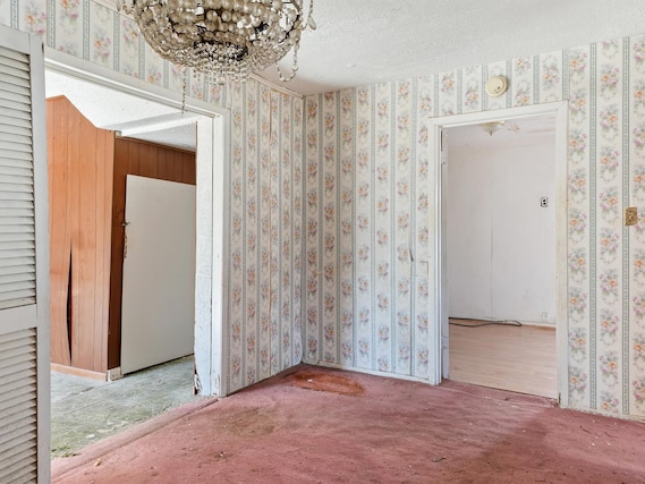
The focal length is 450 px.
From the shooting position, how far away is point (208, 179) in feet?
10.2

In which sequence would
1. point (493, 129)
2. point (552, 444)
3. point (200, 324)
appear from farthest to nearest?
point (493, 129) > point (200, 324) > point (552, 444)

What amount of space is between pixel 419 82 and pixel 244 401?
8.63 ft

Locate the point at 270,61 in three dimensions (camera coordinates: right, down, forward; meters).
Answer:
(-0.18, -0.63, 1.57)

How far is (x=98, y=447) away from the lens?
2364 millimetres

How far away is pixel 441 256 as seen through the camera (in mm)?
3411

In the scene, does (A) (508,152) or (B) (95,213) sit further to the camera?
(A) (508,152)

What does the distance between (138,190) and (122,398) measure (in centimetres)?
161

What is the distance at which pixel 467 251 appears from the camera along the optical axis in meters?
6.20

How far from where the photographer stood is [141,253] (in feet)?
12.2

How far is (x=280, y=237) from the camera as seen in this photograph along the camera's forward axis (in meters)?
3.67

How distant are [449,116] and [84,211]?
2925 mm

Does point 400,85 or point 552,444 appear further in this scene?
point 400,85

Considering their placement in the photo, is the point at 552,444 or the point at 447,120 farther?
the point at 447,120

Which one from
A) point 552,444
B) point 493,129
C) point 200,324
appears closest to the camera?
point 552,444

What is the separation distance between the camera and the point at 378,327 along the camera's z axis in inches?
142

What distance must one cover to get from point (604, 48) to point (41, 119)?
10.3ft

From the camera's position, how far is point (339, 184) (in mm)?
3754

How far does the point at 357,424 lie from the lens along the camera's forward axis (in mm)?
2669

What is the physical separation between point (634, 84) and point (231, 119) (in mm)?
2531

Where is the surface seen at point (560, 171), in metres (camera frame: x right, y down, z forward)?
(1.54, -0.45, 2.93)

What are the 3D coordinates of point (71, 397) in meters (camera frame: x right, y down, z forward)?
(-1.74, 1.08, 3.11)

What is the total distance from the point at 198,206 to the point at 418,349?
1.94 meters
